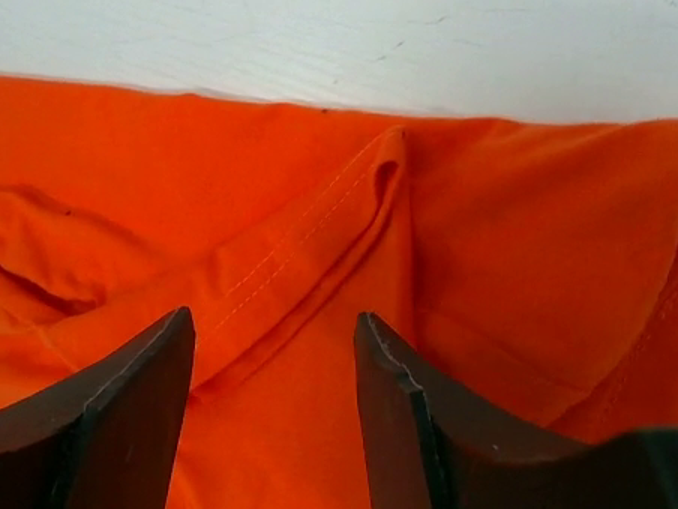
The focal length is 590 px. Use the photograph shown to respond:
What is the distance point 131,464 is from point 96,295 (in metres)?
0.189

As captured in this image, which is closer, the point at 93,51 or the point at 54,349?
the point at 54,349

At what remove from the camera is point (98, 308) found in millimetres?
247

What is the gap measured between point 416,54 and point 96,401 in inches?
6.08

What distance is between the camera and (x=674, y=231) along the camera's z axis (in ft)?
0.469

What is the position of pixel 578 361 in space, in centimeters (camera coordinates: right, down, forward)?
(6.0, 2.7, 15.0)

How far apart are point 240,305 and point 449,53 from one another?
0.372 ft

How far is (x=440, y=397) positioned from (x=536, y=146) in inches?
3.81

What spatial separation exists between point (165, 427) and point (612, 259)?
0.112 meters

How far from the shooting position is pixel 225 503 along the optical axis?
0.226 metres

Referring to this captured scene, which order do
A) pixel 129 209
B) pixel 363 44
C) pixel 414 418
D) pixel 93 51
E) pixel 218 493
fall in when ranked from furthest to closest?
pixel 93 51 → pixel 129 209 → pixel 218 493 → pixel 363 44 → pixel 414 418

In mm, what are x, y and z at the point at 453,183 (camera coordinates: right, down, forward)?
(34, -21, 177)

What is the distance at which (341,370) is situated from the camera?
0.196 m

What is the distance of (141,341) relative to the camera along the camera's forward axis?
0.384 feet

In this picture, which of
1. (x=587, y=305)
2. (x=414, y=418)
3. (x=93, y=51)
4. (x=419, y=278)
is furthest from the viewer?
(x=93, y=51)

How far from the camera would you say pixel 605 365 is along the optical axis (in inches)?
5.87

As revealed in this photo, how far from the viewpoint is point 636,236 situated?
0.146 meters

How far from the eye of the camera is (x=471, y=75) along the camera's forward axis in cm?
18.7

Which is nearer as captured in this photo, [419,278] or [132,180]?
[419,278]

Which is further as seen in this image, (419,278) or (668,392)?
(419,278)

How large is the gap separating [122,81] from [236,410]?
16.1 centimetres

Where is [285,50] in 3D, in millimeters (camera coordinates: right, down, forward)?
(-20, -77, 222)

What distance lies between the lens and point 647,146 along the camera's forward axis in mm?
146
